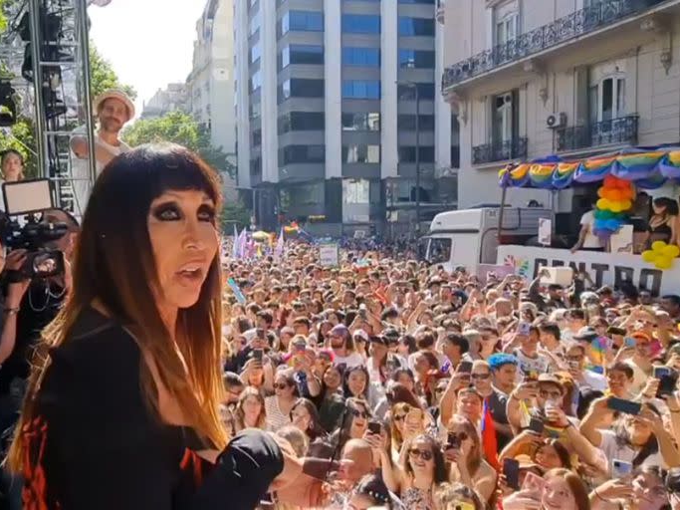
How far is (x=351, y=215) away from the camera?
5624cm

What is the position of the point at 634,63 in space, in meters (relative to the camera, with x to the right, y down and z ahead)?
(8.14, -5.30, 21.21)

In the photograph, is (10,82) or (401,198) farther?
(401,198)

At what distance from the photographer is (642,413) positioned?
434cm

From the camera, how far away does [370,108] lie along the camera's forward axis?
56221 mm

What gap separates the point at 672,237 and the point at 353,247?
2207cm

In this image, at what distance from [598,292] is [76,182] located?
23.7ft

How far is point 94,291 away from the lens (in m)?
1.49

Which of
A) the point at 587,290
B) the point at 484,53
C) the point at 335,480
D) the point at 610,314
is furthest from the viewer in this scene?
the point at 484,53

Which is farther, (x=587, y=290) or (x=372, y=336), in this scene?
(x=587, y=290)

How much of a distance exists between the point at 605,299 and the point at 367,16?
1933 inches

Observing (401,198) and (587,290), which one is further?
(401,198)

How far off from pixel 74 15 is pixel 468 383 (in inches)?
251

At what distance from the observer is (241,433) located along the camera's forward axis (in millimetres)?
1497

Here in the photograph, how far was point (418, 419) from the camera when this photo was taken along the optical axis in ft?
16.4

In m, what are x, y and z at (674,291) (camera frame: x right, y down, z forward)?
(4.89, 0.53, 11.22)

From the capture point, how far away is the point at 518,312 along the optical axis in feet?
30.4

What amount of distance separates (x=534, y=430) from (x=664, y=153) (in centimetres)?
947

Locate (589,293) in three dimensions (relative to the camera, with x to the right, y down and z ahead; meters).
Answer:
(3.21, 0.49, 9.86)

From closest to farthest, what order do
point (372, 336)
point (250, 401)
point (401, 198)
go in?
point (250, 401) → point (372, 336) → point (401, 198)

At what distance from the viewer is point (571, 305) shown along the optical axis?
37.0 feet

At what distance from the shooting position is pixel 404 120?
184 feet

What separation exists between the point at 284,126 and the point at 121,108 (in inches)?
2130
